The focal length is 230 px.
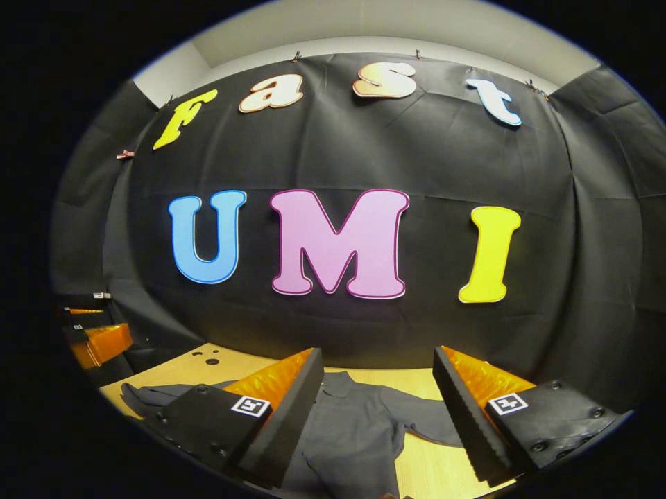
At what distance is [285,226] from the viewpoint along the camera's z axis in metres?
0.50

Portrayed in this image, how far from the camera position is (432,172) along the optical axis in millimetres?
432

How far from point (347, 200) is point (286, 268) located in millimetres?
230

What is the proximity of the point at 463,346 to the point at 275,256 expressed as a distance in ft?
1.96

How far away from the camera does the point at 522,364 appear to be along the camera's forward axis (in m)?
0.47

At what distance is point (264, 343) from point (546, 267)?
2.908 feet

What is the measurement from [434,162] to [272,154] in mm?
376

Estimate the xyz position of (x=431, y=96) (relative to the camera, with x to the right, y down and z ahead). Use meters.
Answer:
(0.215, -0.436, 0.384)

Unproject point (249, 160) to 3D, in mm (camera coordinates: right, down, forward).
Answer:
(-216, -246, 484)

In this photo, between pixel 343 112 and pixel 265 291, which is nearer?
pixel 343 112

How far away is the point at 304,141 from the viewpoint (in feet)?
1.49

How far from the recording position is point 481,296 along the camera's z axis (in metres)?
0.47

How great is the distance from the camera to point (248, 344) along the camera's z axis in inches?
24.35

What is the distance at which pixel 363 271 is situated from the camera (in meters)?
0.51

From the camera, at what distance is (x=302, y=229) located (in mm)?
495

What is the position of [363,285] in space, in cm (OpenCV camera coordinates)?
(7.0, 9.5, 51.3)

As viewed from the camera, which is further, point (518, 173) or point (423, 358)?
point (423, 358)

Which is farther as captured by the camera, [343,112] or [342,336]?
[342,336]

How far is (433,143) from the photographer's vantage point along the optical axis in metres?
0.42

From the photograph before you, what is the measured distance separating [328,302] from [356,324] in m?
0.10

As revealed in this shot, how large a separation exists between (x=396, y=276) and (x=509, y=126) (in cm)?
56.7
